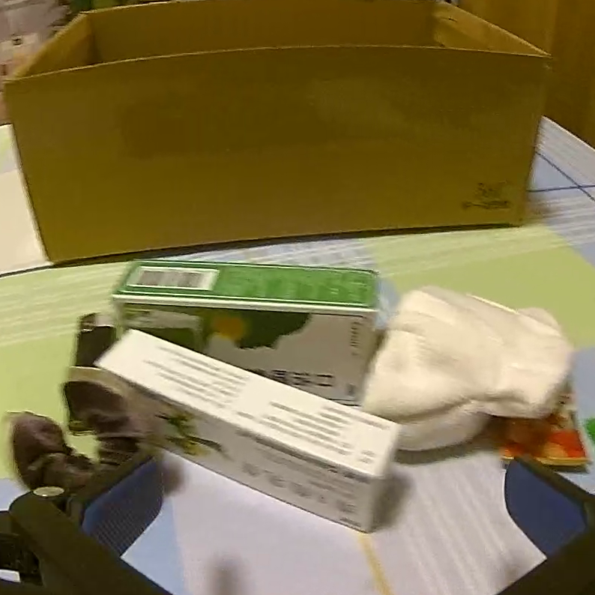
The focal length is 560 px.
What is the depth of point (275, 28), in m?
0.458
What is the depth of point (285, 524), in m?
0.212
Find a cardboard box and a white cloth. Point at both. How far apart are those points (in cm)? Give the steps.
Cardboard box: at (284, 115), depth ≈ 30.8 cm
White cloth: at (459, 358), depth ≈ 22.2 cm
Offset in the image plane ≈ 15.7 cm
Depth offset = 30.8 − 22.2 = 8.6 cm
Straight-line distance = √(offset in the image plane² + depth offset²) = √(15.7² + 8.6²) = 17.9 cm
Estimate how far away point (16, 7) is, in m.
0.461
